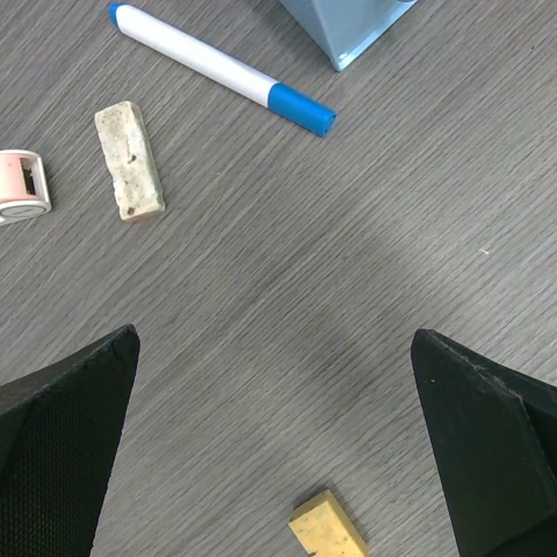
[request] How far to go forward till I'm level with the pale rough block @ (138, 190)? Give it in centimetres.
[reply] about 8.7cm
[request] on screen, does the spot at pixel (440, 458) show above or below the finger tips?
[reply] below
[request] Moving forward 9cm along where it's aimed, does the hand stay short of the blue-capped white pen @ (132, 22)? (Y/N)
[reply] Y
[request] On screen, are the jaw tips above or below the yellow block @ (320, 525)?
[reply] above
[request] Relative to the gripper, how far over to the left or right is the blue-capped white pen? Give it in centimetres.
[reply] 7.0cm left
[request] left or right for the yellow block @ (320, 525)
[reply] right
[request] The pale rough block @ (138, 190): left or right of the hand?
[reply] left
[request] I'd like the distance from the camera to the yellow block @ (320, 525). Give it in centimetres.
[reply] about 19.8cm
